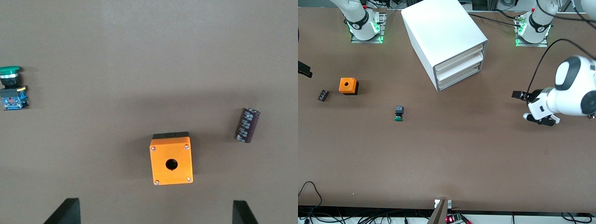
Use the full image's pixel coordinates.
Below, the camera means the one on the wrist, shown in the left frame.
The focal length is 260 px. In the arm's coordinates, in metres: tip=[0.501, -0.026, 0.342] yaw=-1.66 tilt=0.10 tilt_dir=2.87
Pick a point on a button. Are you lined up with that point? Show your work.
Button: at (10, 88)
Spot straight below the gripper: (171, 104)
Gap right in the picture ≈ -0.291 m
Gap up in the picture ≈ 0.036 m
Picture right, in the arm's axes = (cos(yaw), sin(yaw)) = (cos(-1.66), sin(-1.66)) = (-0.089, -0.996)
Picture up, in the arm's axes = (-sin(yaw), cos(yaw)) = (0.996, -0.089)
Move = gap right · picture right + gap up · picture up = -0.291 · (-0.089, -0.996) + 0.036 · (0.996, -0.089) = (0.062, 0.287) m
Goal = tip + move = (0.501, -0.026) + (0.062, 0.287) = (0.563, 0.261) m
Distance to move = √(0.062² + 0.287²) = 0.294 m
Lined up (within 0.02 m)? 0.294 ≥ 0.02, so no
